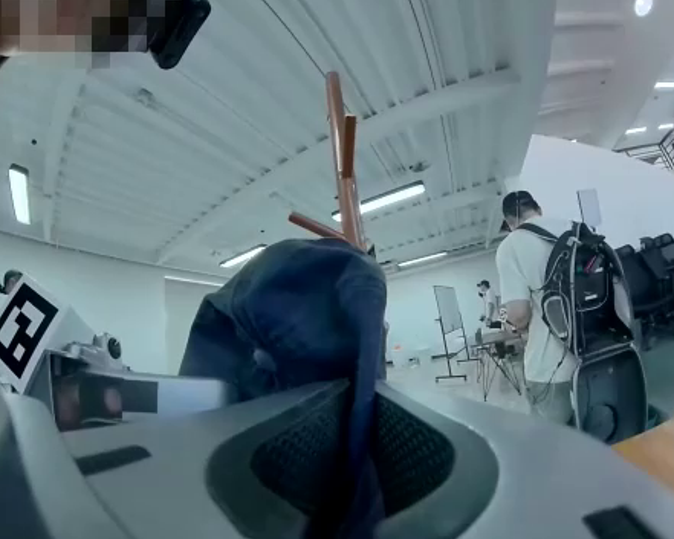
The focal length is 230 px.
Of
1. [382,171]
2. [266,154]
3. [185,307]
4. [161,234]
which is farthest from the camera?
[185,307]

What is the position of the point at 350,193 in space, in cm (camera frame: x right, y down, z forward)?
(2.1, -12.1, 35.4)

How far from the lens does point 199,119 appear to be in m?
1.629

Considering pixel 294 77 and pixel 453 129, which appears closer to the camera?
pixel 294 77

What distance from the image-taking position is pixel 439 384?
12.059ft

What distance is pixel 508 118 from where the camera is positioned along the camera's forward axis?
166.5 centimetres

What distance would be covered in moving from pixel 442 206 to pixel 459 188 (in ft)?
1.253

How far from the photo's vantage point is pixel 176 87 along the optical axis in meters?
1.293

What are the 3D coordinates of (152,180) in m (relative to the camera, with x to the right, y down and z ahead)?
(-2.103, -0.998, 2.180)

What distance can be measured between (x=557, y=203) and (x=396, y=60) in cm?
261.5

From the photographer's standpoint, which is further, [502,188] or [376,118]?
[502,188]

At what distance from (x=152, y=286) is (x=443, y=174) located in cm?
537.2

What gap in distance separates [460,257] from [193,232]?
5.391 m

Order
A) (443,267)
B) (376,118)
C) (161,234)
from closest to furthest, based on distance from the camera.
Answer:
(376,118) < (161,234) < (443,267)

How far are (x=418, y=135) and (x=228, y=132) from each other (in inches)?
71.33

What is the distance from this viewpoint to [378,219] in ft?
12.514

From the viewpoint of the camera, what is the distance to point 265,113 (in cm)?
170.9

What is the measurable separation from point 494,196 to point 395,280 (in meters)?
3.130

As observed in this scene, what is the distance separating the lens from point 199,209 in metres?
2.919

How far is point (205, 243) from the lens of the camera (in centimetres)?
384.6

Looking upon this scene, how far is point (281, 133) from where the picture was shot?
194.8cm

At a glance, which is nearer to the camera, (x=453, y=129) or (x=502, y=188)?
(x=453, y=129)

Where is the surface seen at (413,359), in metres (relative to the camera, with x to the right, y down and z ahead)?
(1.808, 2.168, 5.113)
